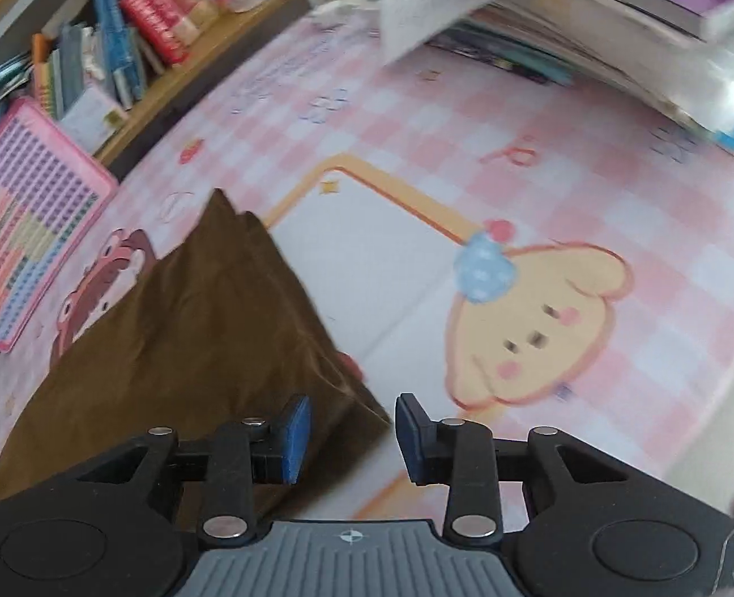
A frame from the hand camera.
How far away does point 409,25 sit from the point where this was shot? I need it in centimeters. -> ~28.1 cm
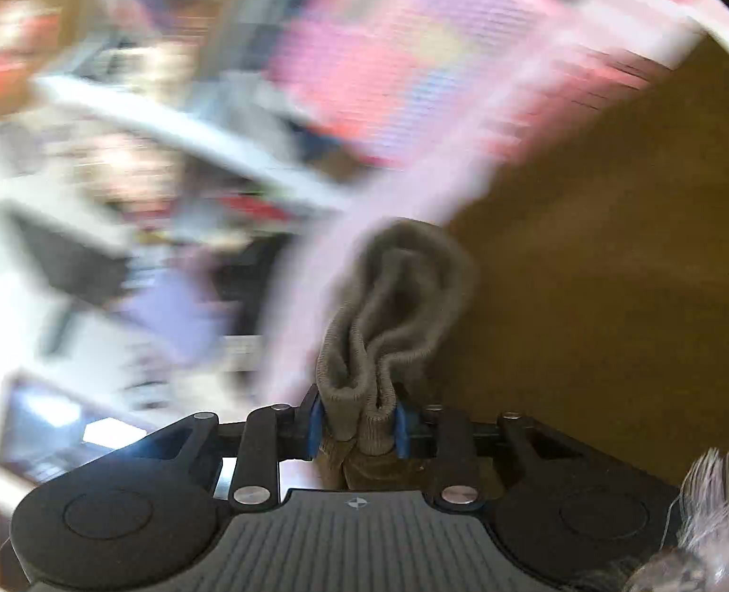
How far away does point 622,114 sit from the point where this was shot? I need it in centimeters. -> ~13.3 cm
